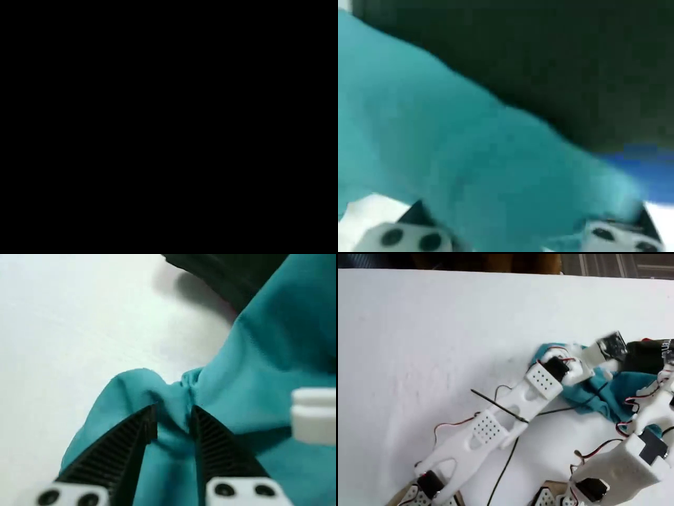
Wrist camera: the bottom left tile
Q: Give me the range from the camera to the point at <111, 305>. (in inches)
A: 8.9
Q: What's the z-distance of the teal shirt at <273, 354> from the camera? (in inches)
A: 6.4
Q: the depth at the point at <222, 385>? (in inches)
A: 6.4
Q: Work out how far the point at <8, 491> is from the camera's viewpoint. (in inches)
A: 7.9
